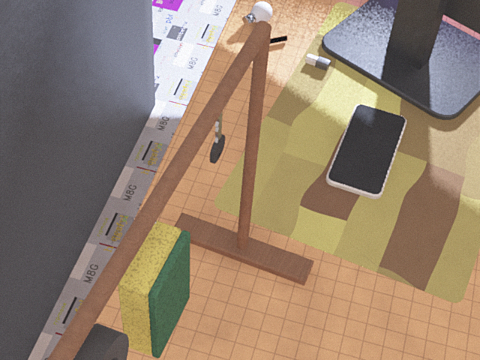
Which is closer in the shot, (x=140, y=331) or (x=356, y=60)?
(x=140, y=331)

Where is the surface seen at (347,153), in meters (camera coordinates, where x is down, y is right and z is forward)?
(-0.033, 0.132, 1.010)

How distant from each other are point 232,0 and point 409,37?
1187mm

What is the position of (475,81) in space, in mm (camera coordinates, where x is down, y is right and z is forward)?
(-132, 317, 1103)

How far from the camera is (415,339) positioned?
861mm

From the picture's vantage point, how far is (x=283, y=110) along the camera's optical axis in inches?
41.83

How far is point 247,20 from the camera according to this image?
3.751 feet

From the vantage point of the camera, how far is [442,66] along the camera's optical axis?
3.669 ft

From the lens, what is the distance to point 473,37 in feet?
3.806

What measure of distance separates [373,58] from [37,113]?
0.522 metres

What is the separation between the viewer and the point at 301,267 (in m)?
0.896

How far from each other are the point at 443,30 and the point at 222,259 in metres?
0.501

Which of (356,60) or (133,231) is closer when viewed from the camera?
(133,231)

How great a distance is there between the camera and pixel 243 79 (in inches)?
43.11

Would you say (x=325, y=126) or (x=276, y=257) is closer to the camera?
(x=276, y=257)

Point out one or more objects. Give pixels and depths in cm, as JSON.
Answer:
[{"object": "plug", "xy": [318, 61], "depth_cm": 110.8}, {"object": "key", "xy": [217, 142], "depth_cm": 64.3}]

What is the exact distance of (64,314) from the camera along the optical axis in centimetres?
158.1

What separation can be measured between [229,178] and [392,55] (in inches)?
12.35
